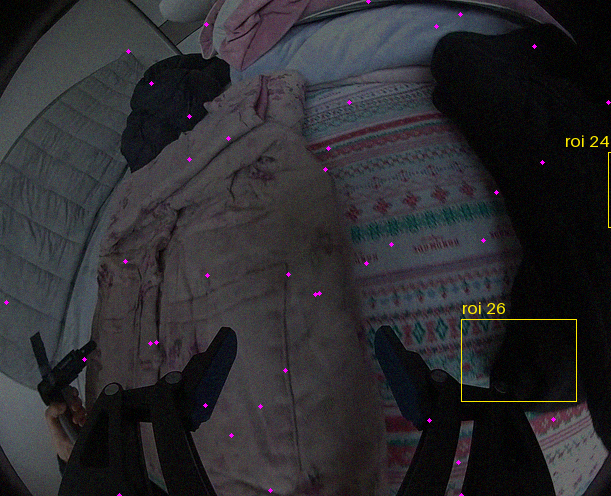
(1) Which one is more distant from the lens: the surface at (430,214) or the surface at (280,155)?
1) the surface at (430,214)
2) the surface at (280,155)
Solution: 2)
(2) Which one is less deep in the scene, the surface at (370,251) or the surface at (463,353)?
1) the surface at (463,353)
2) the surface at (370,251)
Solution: 1)
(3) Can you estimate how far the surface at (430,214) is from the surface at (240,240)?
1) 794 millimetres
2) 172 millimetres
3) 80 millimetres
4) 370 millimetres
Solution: 2)
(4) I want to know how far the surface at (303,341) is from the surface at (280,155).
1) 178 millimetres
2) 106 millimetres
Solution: 1)
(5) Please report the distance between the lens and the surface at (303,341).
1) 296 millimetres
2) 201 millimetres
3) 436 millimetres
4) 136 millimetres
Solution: 4)
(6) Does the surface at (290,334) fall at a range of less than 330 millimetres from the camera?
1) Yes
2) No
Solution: 1)
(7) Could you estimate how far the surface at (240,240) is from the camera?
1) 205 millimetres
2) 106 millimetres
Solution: 1)
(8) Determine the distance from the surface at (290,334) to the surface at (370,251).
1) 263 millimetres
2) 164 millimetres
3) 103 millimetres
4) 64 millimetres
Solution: 3)
